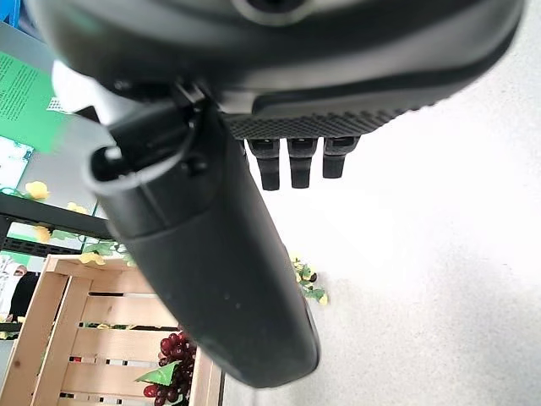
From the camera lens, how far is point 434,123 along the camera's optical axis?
671 mm

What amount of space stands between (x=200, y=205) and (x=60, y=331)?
26.27 inches

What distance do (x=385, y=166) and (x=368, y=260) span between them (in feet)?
0.900

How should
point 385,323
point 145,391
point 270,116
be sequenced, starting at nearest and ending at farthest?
point 270,116 → point 145,391 → point 385,323

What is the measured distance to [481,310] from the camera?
506 millimetres

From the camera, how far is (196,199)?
6.0 cm

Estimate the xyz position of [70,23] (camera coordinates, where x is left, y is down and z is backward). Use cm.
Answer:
(3.3, -3.0, -4.1)

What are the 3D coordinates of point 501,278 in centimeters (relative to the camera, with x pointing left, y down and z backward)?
(-45.2, 13.5, -49.8)

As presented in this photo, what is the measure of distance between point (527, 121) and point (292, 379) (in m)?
0.733

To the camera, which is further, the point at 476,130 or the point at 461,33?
the point at 476,130

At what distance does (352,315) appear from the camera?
2.246 ft

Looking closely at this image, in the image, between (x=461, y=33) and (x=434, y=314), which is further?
(x=434, y=314)

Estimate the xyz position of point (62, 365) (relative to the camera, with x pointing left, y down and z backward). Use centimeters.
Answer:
(42.9, 31.8, -50.9)

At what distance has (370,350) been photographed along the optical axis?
2.067 ft

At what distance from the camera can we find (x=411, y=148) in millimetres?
697

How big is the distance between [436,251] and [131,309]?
73.1 centimetres

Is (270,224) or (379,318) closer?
(270,224)

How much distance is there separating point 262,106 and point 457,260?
0.654 meters

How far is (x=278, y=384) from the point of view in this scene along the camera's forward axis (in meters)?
0.108

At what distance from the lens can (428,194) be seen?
636 millimetres

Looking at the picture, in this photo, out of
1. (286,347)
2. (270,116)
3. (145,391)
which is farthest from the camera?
(145,391)

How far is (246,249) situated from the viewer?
0.071 metres
